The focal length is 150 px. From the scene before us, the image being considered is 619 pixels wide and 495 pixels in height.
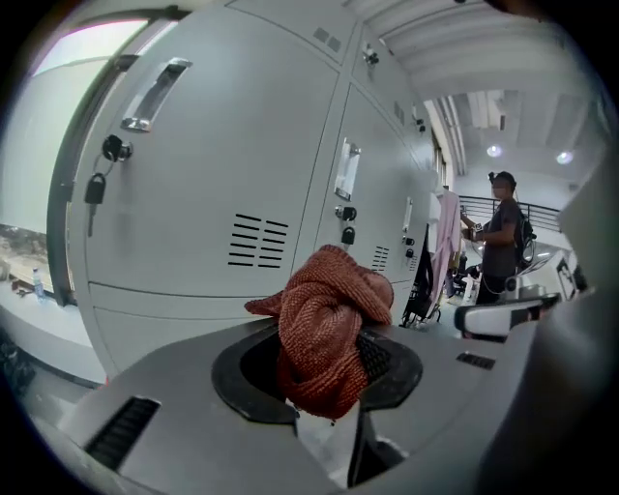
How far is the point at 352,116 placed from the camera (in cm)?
21.5

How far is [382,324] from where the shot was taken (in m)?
0.073

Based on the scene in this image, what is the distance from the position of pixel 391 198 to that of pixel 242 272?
1.171 feet

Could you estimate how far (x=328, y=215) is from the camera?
0.222m

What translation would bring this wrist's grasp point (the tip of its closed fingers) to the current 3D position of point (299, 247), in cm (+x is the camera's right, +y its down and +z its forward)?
(-2.5, -5.0, 9.2)

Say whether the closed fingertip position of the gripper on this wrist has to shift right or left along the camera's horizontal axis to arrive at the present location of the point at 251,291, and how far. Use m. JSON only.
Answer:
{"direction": "left", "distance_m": 0.083}

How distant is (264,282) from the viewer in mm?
181

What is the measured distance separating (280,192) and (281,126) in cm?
9.0

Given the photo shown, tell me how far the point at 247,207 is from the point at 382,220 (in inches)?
11.34

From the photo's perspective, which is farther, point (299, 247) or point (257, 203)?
point (299, 247)

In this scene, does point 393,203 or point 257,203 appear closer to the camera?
point 257,203

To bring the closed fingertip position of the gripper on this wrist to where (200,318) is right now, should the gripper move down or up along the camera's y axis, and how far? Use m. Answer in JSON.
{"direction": "down", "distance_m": 0.034}

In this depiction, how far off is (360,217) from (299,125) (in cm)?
18.5

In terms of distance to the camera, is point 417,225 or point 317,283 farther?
point 417,225

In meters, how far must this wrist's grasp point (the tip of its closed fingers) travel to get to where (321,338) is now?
0.055

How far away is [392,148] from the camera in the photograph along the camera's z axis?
30.3 cm

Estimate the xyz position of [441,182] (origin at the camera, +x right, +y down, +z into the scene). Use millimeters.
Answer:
(1089, -534, 923)

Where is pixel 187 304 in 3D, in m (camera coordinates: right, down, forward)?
(-0.141, 0.066, 0.129)

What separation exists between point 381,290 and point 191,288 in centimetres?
18.3

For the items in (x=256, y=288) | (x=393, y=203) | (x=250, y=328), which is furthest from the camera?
(x=393, y=203)

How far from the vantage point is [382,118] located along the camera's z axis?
26.6cm

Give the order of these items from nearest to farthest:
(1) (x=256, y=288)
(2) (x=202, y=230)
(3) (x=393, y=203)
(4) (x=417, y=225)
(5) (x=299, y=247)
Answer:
(2) (x=202, y=230) → (1) (x=256, y=288) → (5) (x=299, y=247) → (3) (x=393, y=203) → (4) (x=417, y=225)

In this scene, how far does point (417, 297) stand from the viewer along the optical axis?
36.35 inches

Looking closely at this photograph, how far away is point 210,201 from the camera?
0.130 metres

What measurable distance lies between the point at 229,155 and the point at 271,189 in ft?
0.201

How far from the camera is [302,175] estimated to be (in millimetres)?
184

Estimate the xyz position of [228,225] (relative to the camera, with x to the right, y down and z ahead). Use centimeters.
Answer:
(-9.0, -2.2, 14.5)
